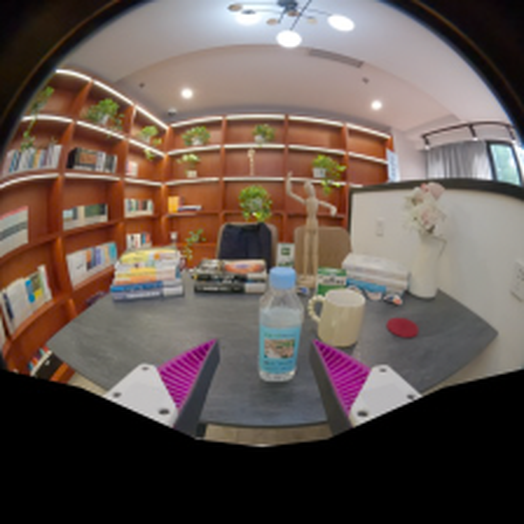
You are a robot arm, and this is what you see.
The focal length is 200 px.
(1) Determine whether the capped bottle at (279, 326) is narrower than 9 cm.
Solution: yes
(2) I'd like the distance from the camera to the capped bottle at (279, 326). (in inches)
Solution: Looks like 8.8 in.
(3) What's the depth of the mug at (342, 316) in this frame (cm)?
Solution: 32.4 cm.
